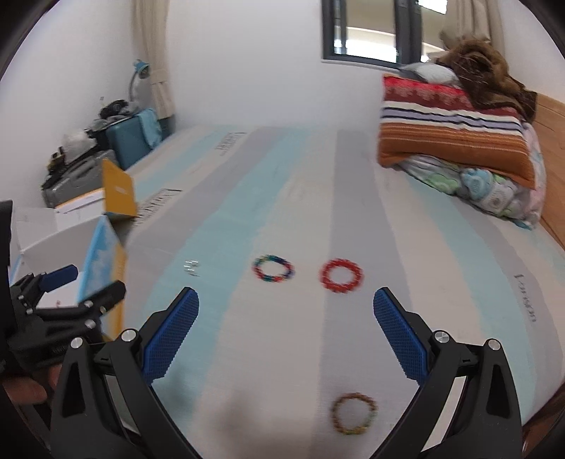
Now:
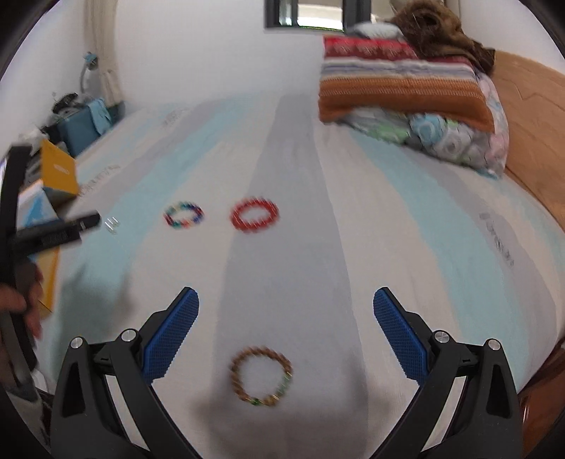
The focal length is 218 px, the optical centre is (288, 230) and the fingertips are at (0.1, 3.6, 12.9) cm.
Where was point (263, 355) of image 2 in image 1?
[356, 398]
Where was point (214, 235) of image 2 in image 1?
[308, 294]
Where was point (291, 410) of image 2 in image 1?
[372, 436]
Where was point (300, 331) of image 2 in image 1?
[383, 379]
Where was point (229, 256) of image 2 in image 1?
[325, 316]
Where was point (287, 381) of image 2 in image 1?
[372, 415]
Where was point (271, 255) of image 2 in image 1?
[359, 315]
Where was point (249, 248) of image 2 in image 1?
[341, 309]
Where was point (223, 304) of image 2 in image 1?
[324, 358]
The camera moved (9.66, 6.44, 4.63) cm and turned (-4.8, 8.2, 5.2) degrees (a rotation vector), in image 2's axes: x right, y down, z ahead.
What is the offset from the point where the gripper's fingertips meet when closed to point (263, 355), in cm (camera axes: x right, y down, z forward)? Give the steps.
Match in image 1: (356, 398)
Lens distortion: too large to triangulate
Depth ≈ 18.4 cm
Right of the camera ≈ -2.4 cm
Down from the camera ≈ 12.0 cm
Offset = (right, down, depth) − fingertips = (-2.4, 12.0, 18.4) − (0.1, 3.6, 12.9) = (-2.5, 8.4, 5.5) cm
If I closed now, would that point be between the fingertips? no
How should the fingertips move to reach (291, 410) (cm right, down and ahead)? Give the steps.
Match in image 1: (372, 436)
Lens distortion: too large to triangulate
Depth ≈ 14.4 cm
Right of the camera ≈ 0.2 cm
Down from the camera ≈ 16.0 cm
Offset = (right, down, depth) − fingertips = (0.2, 16.0, 14.4) − (0.1, 3.6, 12.9) = (0.1, 12.4, 1.5) cm
If I closed now, would that point be between the fingertips? no
